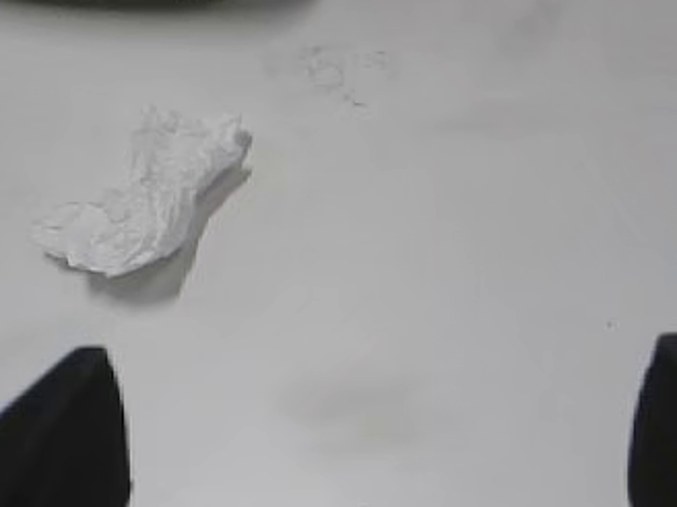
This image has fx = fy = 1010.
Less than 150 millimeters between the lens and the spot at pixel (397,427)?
No.
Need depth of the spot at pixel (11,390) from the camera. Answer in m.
In this image, the depth of the spot at pixel (11,390) is roughly 0.381 meters.
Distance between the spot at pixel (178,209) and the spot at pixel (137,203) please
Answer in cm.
Going straight from the spot at pixel (178,209) to the spot at pixel (137,203) covers 1.9 centimeters.
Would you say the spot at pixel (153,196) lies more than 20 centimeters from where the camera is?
Yes.
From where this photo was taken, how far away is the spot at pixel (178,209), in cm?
The camera sees the spot at pixel (178,209) at a depth of 40.5 centimeters.
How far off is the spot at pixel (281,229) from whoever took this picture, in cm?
Relative to the camera, the spot at pixel (281,229) sits at a depth of 41.5 centimeters.
